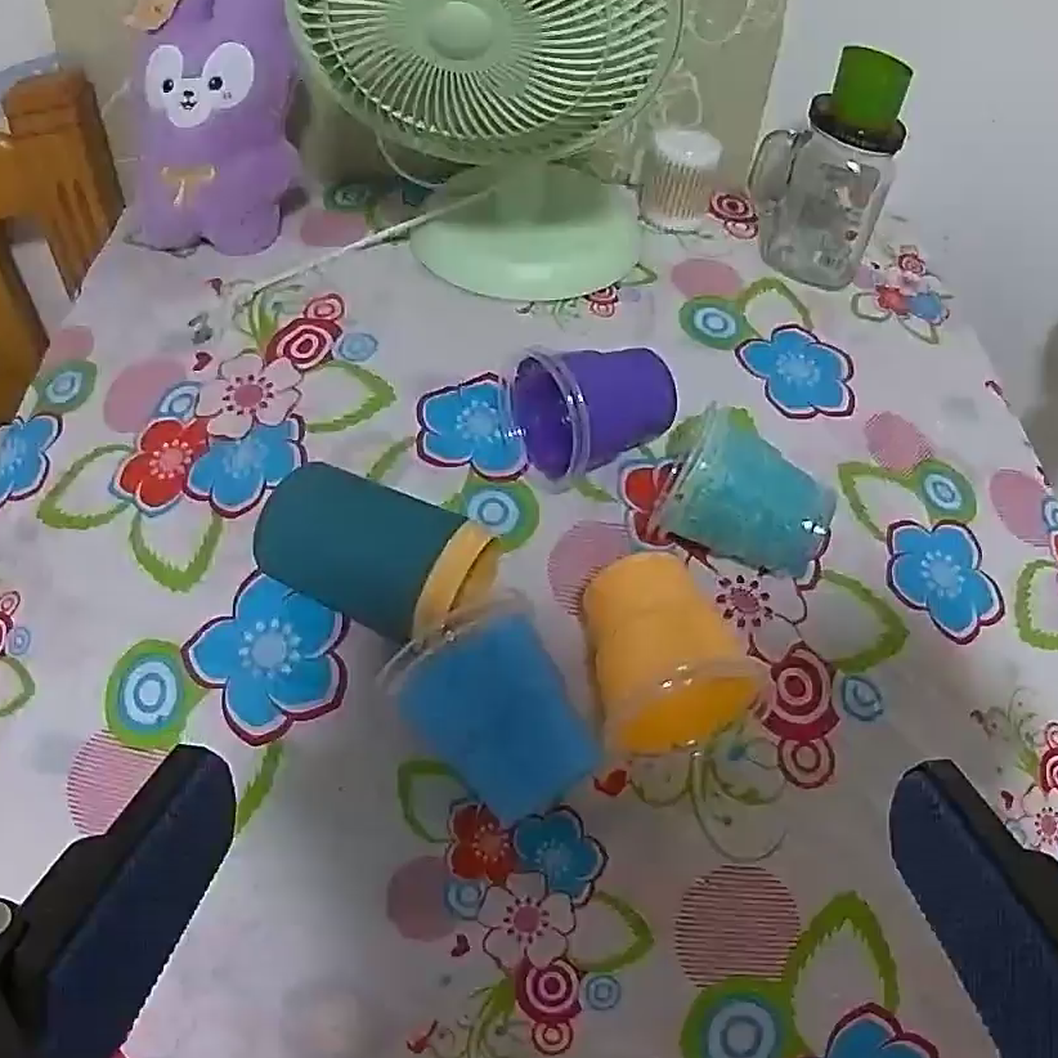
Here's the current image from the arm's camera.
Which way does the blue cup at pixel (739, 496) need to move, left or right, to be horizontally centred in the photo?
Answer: left
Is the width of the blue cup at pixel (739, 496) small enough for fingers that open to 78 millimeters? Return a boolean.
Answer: true
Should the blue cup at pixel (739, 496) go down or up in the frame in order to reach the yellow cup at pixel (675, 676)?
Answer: down
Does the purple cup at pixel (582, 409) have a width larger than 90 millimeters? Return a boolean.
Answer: false
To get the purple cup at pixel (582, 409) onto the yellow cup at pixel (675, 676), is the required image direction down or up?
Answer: down
